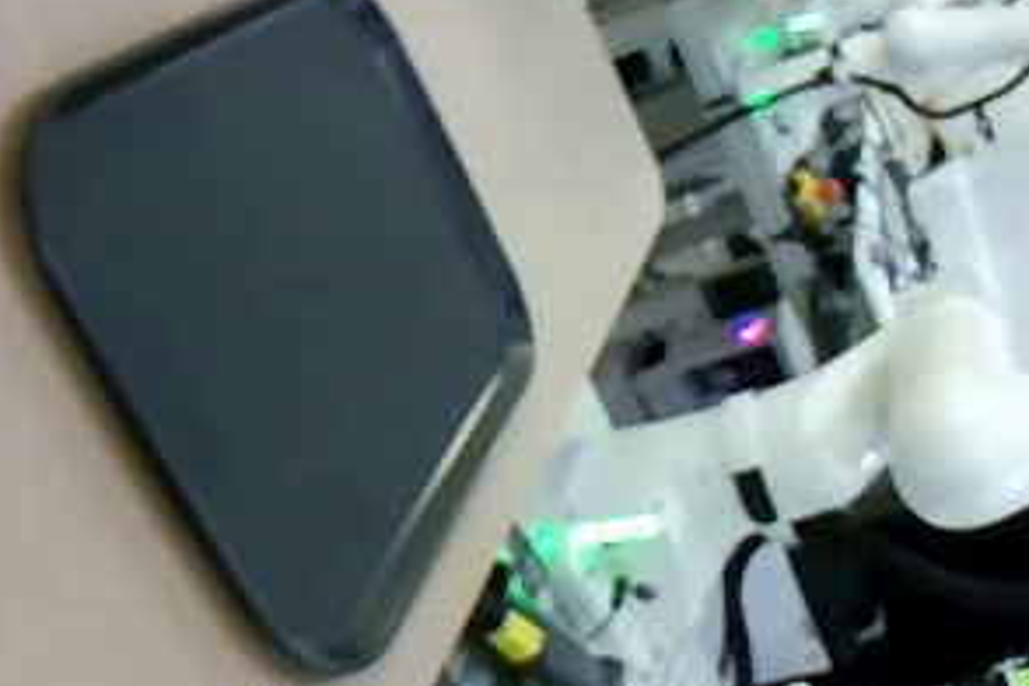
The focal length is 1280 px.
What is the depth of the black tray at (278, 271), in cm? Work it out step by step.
True size ≈ 26.3 cm
Opposite edges: (160, 42), (429, 565)
Size in pixels = sqrt((429 - 160)^2 + (565 - 42)^2) = 588 px
Depth = focal length * true size / size in pixels = 1280 * 26.3 / 588 = 57.3 cm
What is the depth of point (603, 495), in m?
1.049
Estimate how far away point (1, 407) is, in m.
0.392
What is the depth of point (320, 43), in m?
0.655
